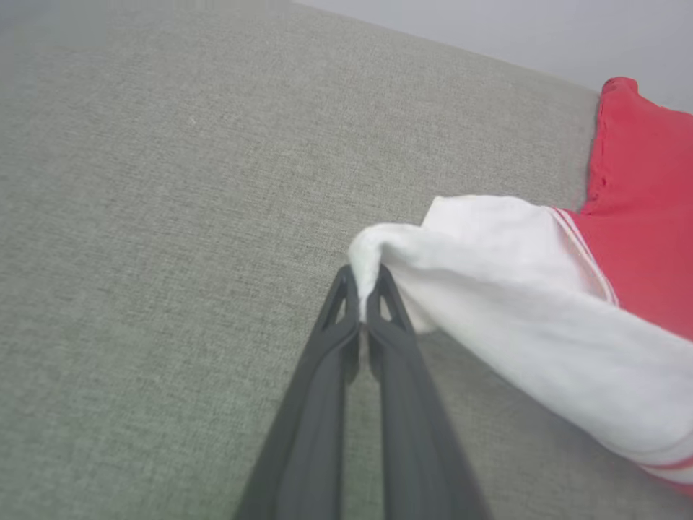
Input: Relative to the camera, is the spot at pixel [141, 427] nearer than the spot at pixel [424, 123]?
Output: Yes
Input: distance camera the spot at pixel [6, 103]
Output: 7.9 inches
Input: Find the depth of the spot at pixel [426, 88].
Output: 10.4 inches
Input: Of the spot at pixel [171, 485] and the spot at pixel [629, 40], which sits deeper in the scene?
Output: The spot at pixel [629, 40]
